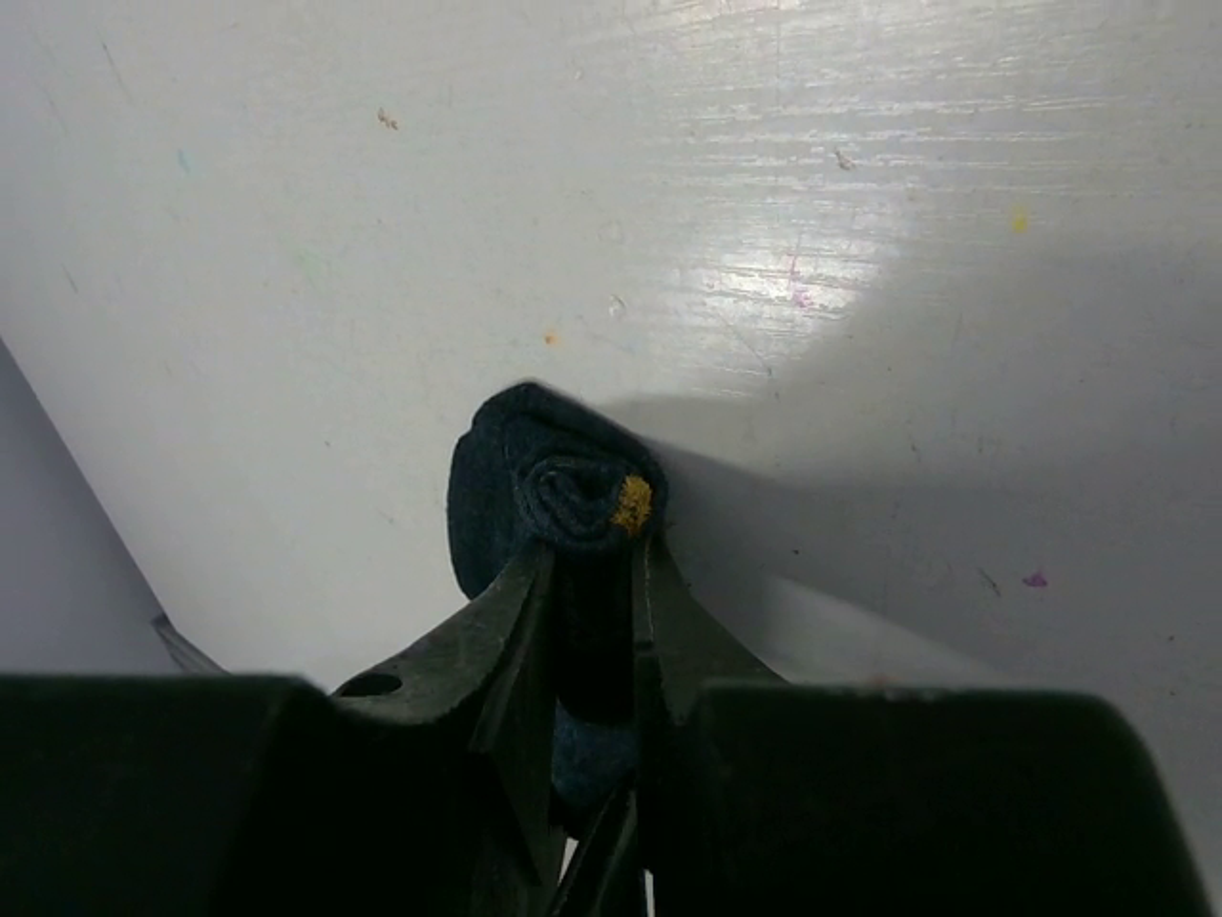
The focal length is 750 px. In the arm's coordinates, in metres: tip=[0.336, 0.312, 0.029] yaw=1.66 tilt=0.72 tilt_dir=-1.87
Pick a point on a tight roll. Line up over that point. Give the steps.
Tight roll: pixel (558, 493)
Spot straight below the gripper: (648, 507)
Gap right in the image: about -0.009 m
Gap up in the image: about 0.010 m
Image right, in the arm's axes = (cos(yaw), sin(yaw)) = (cos(1.66), sin(1.66)) = (-0.089, 0.996)
Image up, in the arm's axes = (-sin(yaw), cos(yaw)) = (-0.996, -0.089)
Move = gap right * image right + gap up * image up = -0.009 * (-0.089, 0.996) + 0.010 * (-0.996, -0.089) = (-0.009, -0.010) m
Goal = tip + move = (0.336, 0.312) + (-0.009, -0.010) = (0.327, 0.302) m
Length of the move = sqrt((-0.009)^2 + (-0.010)^2) = 0.013 m
Lined up already (within 0.02 m)? 0.013 < 0.02, so yes
